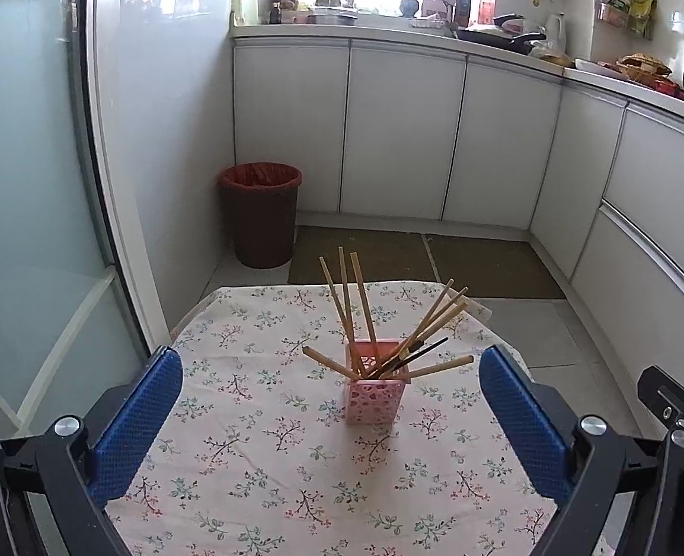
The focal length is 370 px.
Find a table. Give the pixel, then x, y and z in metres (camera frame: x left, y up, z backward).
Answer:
(239, 507), at (0.119, -0.277, -0.362)

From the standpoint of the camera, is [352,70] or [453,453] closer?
[453,453]

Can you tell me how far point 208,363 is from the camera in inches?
21.60

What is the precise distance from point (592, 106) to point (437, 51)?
55.9cm

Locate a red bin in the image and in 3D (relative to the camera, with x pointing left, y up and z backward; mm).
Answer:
(261, 214), at (246, 192, -1082)

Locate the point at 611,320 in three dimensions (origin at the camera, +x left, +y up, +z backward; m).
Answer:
(-0.793, -0.143, -0.857)

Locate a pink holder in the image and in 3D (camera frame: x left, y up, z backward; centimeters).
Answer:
(373,399), at (-4.1, -15.5, -44.8)

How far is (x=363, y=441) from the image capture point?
0.460 metres

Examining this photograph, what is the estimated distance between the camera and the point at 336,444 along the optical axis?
452mm

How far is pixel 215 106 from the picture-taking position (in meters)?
0.978

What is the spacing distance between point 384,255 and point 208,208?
0.634 meters

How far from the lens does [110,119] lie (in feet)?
1.135

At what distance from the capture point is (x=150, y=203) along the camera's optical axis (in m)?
0.693

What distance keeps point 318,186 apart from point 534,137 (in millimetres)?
851

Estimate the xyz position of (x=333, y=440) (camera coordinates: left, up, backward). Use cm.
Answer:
(1.0, -21.8, -45.8)

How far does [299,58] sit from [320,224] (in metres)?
0.646

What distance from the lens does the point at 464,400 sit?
0.515 metres

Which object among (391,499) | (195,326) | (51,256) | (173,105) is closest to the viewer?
(51,256)

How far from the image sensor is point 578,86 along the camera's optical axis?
3.101 feet

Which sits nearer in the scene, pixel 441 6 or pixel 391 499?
pixel 391 499
